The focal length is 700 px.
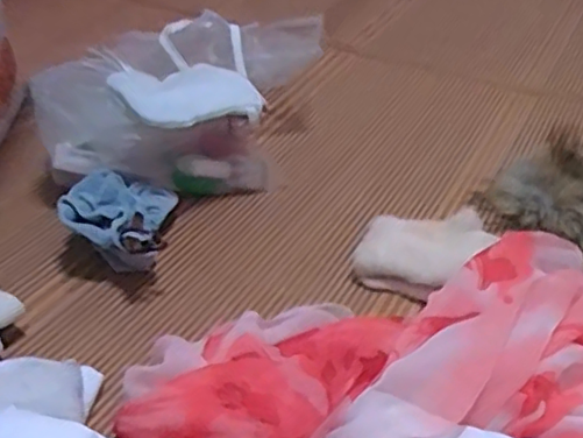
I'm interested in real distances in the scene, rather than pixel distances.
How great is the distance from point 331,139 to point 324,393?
1.386 feet

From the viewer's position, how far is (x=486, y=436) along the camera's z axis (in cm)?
42.8

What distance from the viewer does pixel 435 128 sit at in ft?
2.746

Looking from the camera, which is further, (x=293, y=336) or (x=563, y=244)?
(x=563, y=244)

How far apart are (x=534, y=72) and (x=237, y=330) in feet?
2.130

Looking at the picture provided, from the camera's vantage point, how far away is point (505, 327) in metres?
0.486

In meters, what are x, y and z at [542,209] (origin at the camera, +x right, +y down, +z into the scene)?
(0.232, -0.009, 0.636)

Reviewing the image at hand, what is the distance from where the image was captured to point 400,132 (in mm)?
831

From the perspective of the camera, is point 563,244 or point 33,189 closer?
point 563,244

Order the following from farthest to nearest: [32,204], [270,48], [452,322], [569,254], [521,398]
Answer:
[270,48]
[32,204]
[569,254]
[452,322]
[521,398]

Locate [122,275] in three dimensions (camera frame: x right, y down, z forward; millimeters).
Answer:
(-147, 50, 620)

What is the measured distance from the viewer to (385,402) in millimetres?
447

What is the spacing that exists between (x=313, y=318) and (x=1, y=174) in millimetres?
417

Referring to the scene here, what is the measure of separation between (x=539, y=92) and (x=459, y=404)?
23.60 inches

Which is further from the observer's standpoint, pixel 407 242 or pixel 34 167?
pixel 34 167

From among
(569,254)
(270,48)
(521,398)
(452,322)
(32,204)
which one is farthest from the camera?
(270,48)

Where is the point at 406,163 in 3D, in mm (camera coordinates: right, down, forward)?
(130, -62, 790)

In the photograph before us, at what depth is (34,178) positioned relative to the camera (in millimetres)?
724

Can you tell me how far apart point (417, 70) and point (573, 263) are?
18.51 inches

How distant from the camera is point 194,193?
2.333 feet

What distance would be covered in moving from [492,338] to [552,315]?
66mm

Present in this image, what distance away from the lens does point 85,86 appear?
676 millimetres

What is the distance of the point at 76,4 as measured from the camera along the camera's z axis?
1150 mm
